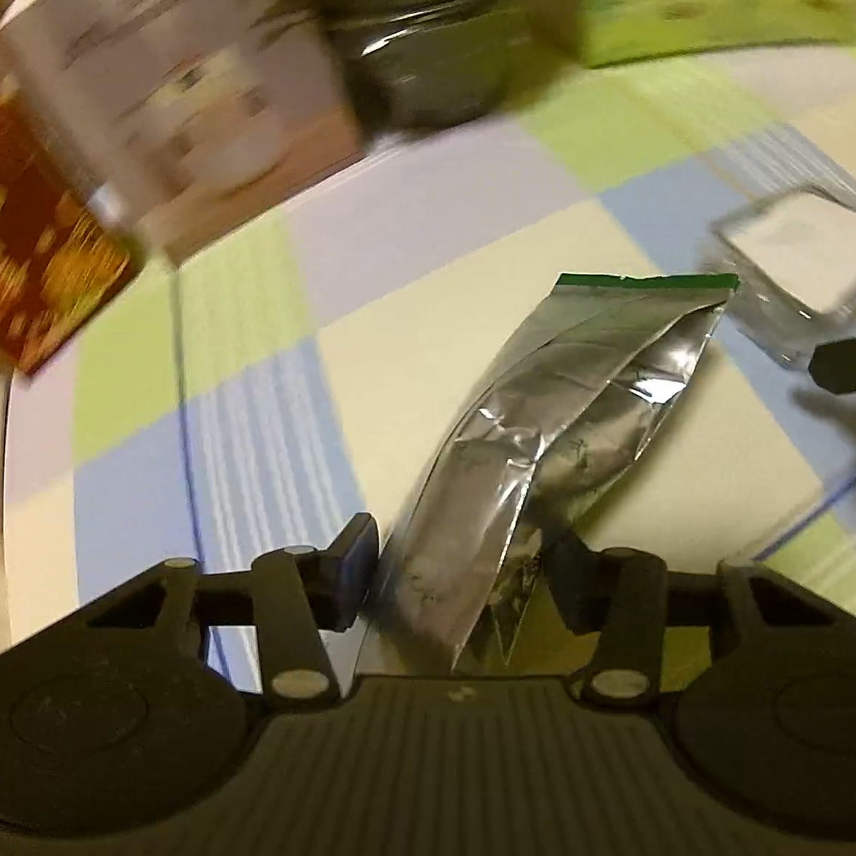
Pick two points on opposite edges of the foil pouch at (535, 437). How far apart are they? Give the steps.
True size ≈ 4.0 cm
Edge pixels: (471, 395), (610, 487)
Size in the image = √((610 − 471)² + (487 − 395)²) = 167 px
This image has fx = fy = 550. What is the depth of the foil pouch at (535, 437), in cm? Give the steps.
Distance = focal length × true size ÷ size in the image = 550 × 4.0 ÷ 167 = 13.2 cm
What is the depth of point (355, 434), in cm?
20.4
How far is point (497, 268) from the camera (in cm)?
23.2
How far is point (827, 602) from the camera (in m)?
0.072
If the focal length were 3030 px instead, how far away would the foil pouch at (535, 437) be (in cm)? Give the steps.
Distance = focal length × true size ÷ size in the image = 3030 × 4.0 ÷ 167 = 72.6 cm
